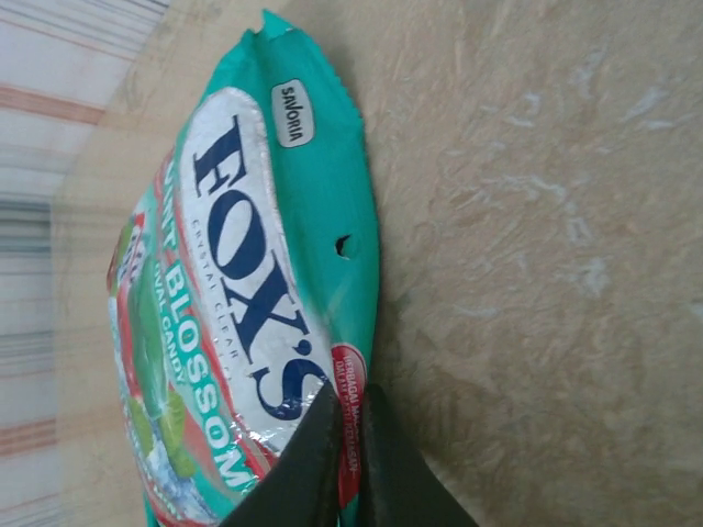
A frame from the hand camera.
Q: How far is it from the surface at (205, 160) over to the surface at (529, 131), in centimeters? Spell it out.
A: eight centimetres
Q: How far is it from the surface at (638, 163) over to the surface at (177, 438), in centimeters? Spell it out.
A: thirteen centimetres
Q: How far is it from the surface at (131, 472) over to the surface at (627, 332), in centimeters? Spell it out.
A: twenty-eight centimetres
